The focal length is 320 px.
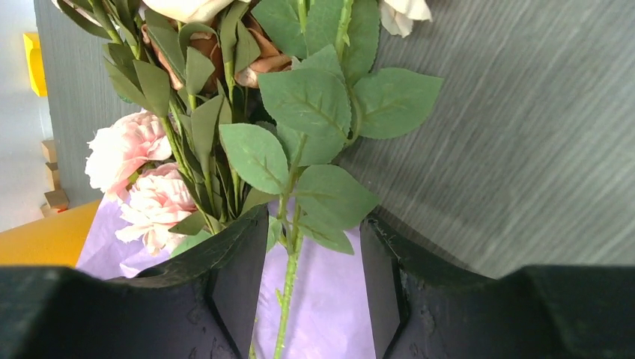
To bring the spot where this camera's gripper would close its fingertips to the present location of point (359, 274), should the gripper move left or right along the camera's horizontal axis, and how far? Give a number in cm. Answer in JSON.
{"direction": "right", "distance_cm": 2.6}

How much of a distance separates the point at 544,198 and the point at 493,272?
0.132ft

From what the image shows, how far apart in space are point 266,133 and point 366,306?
0.386 ft

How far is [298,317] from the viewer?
0.234m

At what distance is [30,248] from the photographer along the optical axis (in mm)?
266

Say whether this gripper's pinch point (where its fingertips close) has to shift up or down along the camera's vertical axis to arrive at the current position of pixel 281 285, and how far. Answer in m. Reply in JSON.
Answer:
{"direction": "down", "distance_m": 0.060}

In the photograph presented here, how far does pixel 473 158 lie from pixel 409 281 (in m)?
0.085

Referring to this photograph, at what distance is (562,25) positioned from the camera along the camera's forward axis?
0.108 m

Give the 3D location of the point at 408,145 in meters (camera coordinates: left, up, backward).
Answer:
(-0.042, 0.016, -0.151)

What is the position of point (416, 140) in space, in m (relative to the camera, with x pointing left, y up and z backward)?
(-0.045, 0.018, -0.148)

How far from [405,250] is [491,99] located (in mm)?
74

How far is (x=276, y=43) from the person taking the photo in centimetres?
14.5

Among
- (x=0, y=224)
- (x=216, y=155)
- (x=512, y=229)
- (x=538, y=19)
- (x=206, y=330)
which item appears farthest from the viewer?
(x=0, y=224)

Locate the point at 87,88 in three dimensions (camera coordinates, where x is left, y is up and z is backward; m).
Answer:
(0.254, 0.101, -0.350)

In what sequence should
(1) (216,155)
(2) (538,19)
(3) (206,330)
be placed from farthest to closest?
(1) (216,155)
(2) (538,19)
(3) (206,330)

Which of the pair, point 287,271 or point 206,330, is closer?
point 206,330

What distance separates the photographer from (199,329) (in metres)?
0.065

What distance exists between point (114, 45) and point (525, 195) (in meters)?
0.197

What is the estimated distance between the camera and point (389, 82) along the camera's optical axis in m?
0.139

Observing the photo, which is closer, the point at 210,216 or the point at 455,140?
the point at 455,140

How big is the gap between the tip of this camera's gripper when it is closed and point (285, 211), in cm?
2.1

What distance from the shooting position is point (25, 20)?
396 mm

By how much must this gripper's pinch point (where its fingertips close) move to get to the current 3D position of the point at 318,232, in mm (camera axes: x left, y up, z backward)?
(-3, -10, -17)

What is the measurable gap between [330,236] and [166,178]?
120 millimetres

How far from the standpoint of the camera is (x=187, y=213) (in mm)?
204

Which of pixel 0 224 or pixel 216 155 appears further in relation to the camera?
pixel 0 224

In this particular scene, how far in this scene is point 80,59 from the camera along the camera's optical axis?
34.0 cm
